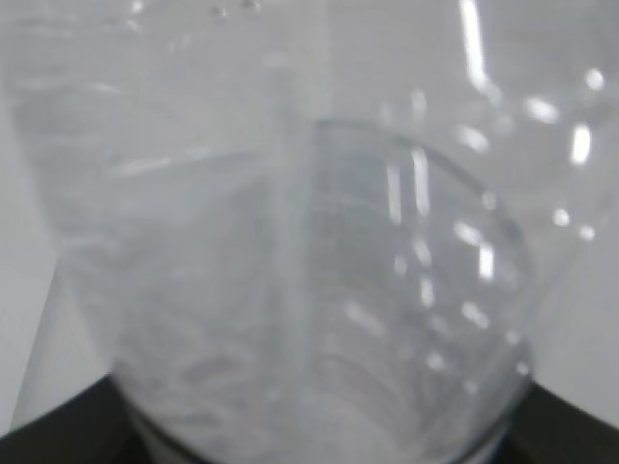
* **depth at the point at (x=567, y=369):** 31.0cm
* **camera-to-point at (x=9, y=304) distance:** 41.9cm
* **the point at (x=82, y=382) depth:** 44.7cm
* **depth at the point at (x=574, y=368):** 30.8cm
* **direct distance the point at (x=9, y=304)–the point at (x=47, y=358):** 7.1cm
* **the point at (x=47, y=358) camera depth:** 45.8cm
* **the point at (x=12, y=243) camera range:** 42.5cm
* **the point at (x=28, y=186) observed depth:** 45.0cm
